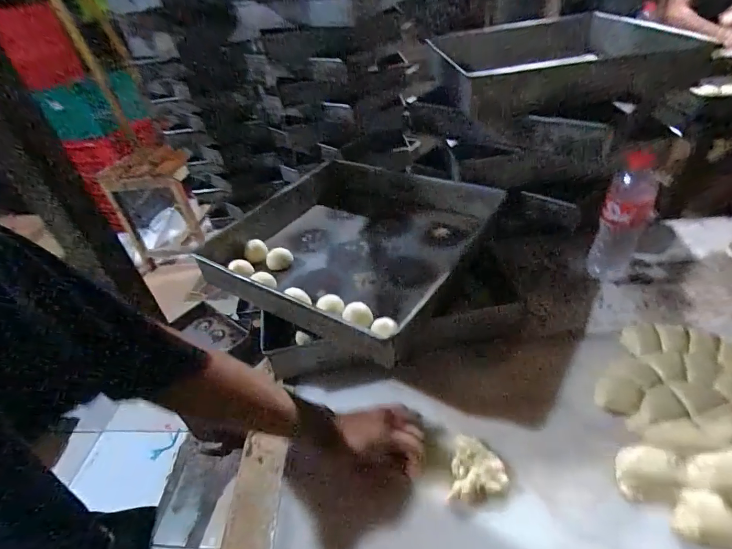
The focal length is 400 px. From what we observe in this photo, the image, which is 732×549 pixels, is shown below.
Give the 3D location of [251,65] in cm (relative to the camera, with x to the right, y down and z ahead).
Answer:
(-38.0, -69.5, 132.3)

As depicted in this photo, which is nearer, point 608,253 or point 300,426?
point 300,426

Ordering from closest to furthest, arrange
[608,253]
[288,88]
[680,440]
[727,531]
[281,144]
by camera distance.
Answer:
[727,531] < [680,440] < [608,253] < [288,88] < [281,144]

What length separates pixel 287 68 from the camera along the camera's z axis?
3.863 feet

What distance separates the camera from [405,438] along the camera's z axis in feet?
1.58

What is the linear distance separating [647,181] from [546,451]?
45.0 centimetres

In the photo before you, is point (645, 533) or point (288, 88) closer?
point (645, 533)

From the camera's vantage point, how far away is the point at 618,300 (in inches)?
27.18

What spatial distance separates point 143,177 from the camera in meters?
2.25

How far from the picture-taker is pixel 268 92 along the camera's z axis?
1.40 meters

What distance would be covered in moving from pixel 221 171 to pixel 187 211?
0.96 metres

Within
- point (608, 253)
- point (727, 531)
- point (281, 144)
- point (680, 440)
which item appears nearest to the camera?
point (727, 531)

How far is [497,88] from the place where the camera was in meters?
0.73

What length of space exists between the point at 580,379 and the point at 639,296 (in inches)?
9.17

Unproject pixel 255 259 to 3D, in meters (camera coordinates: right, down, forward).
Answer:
(-0.209, -0.028, 0.756)

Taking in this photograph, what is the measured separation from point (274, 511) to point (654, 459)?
45.9cm

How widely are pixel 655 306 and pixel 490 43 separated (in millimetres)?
766

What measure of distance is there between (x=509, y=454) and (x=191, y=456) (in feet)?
4.69

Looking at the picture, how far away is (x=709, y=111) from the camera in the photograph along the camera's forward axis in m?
1.24

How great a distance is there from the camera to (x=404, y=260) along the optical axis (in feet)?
2.35

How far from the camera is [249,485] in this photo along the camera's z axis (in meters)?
0.51

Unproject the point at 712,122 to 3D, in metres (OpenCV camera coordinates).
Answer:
(1.090, -0.476, 1.252)

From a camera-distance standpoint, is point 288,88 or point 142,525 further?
point 288,88
